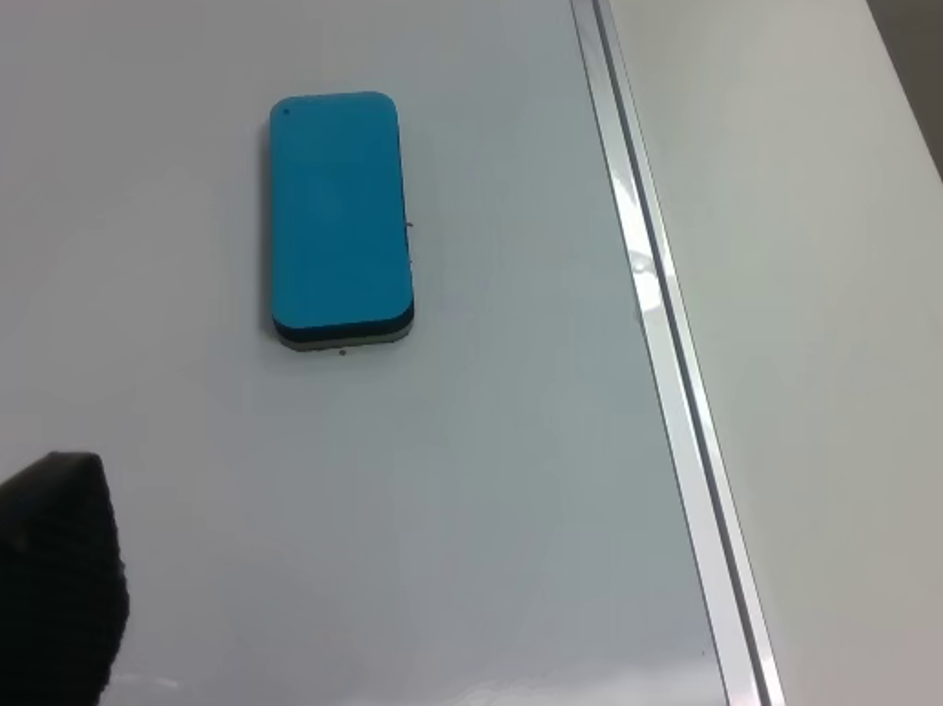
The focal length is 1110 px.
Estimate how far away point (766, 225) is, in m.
0.47
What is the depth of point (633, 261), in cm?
44.8
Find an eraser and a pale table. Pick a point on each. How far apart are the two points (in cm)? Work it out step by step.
Eraser: pixel (340, 212), depth ≈ 42.8 cm
Pale table: pixel (830, 230), depth ≈ 46.9 cm
Offset in the image plane ≈ 19.9 cm
Depth offset = 46.9 - 42.8 = 4.1 cm
Distance = sqrt(offset in the image plane^2 + depth offset^2) = sqrt(19.9^2 + 4.1^2) = 20.3 cm
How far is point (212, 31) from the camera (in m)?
0.50
